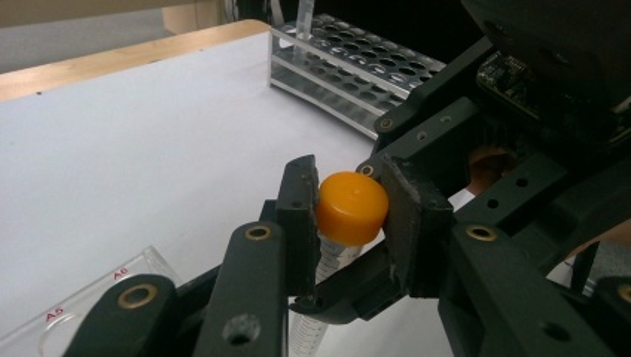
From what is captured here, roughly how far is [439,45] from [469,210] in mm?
923

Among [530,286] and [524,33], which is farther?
[524,33]

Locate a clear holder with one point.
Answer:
(82, 313)

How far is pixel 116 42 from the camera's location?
189.1cm

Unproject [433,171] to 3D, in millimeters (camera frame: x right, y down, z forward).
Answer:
(46, -3, 124)

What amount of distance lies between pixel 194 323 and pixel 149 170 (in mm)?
249

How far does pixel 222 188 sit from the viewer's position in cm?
27.7

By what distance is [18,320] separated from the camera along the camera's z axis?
0.599 ft

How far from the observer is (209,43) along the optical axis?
52.1cm

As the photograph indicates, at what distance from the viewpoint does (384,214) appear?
8.9 centimetres

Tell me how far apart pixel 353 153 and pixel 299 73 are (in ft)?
0.37

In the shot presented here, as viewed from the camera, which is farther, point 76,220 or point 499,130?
point 76,220

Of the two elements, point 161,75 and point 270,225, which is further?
point 161,75

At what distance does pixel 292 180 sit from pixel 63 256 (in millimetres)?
210

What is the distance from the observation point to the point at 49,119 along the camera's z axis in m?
0.31

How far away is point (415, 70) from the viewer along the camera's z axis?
328 millimetres

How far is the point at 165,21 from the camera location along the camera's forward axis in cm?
216.5

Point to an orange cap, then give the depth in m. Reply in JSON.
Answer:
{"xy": [351, 206], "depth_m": 0.084}

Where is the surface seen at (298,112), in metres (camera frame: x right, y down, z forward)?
(-0.020, -0.077, 0.377)
